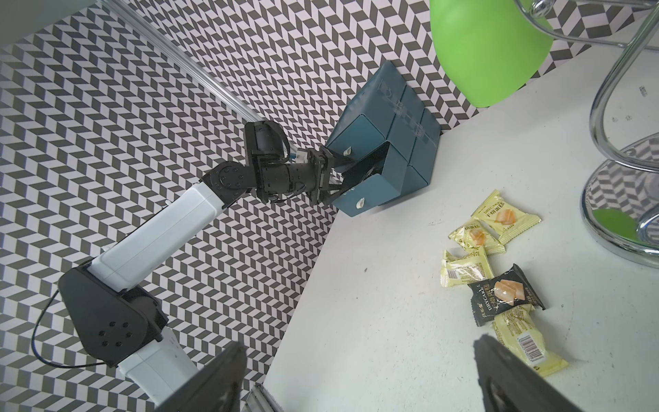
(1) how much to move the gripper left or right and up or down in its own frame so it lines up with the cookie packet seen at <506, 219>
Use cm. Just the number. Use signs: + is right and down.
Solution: [+22.3, +6.3]
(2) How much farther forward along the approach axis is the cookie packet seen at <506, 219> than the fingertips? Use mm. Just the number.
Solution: 228
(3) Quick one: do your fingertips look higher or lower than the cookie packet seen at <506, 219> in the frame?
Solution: lower
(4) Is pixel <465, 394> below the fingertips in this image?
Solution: yes
